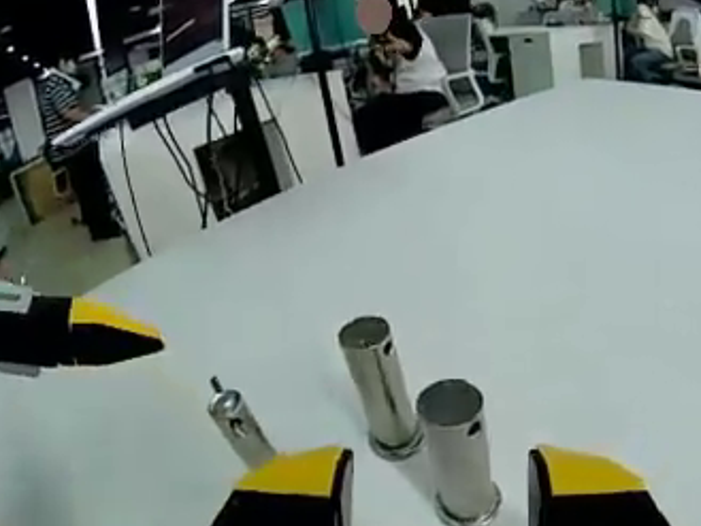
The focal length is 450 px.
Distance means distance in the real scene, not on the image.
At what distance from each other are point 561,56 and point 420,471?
3.480 meters

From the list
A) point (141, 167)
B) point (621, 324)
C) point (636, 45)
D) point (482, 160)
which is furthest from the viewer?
point (636, 45)

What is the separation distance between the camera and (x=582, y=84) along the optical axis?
80.0 centimetres

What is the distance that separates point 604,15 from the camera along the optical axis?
9.837 ft

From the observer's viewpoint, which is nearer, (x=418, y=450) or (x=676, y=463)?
(x=676, y=463)

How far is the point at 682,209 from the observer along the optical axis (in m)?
0.291

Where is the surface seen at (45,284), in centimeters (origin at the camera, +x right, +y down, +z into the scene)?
(-214.5, 15.8, 262.9)

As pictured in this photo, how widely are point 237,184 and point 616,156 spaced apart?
7.264 feet

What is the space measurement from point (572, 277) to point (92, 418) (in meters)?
0.319

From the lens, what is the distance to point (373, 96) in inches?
87.86

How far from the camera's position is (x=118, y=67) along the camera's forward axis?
390.2 cm

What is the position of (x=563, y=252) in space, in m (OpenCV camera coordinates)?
(0.145, -0.007, 0.285)

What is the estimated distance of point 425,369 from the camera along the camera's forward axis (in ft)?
0.734

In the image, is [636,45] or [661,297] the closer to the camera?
[661,297]

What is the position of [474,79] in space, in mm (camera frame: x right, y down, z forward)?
(670, -1030, 2312)

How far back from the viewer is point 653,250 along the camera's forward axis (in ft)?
0.844

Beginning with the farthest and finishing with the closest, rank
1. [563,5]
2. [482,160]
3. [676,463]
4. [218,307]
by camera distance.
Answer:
[563,5]
[482,160]
[218,307]
[676,463]

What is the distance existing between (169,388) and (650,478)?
259mm

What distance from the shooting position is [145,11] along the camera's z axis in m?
4.113

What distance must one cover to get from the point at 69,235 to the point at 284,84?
9.150 feet

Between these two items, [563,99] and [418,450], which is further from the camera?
[563,99]

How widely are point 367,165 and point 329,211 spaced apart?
13.7 cm

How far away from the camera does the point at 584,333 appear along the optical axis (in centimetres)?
21.3
